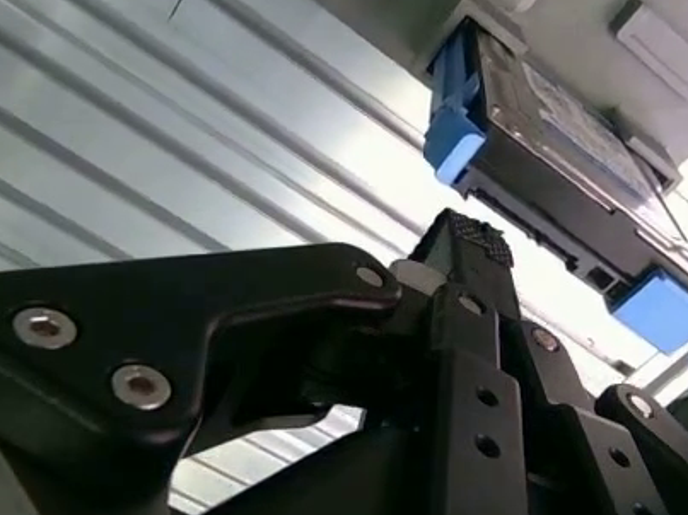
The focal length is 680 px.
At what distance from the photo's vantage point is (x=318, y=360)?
0.107 metres

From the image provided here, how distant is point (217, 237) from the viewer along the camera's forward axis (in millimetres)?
391

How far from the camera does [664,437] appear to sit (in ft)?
0.338

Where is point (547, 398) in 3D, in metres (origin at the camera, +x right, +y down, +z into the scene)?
(0.032, 0.022, 0.103)

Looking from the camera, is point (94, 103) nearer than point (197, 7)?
No

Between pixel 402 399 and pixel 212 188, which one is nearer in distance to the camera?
pixel 402 399

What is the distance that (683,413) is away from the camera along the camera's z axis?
1382 mm

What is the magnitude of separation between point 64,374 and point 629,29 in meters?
0.288

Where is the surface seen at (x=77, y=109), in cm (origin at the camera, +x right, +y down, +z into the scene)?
(-13.4, -7.5, 36.5)

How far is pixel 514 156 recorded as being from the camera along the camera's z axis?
0.181m

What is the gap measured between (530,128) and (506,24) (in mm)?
109

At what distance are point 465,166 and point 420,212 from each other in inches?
7.17

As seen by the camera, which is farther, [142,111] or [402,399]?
[142,111]

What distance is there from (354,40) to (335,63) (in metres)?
0.015

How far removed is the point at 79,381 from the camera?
71 millimetres

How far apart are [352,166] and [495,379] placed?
27.2 centimetres

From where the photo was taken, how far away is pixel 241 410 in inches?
4.06

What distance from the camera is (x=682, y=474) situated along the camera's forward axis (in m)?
0.098

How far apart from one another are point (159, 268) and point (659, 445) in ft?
0.262

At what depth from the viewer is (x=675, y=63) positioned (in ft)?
0.964

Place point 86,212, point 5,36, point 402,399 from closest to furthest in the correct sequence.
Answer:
point 402,399, point 5,36, point 86,212

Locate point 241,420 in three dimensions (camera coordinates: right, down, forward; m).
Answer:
(-0.015, 0.025, 0.103)

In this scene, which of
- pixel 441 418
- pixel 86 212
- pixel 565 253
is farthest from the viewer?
pixel 86 212
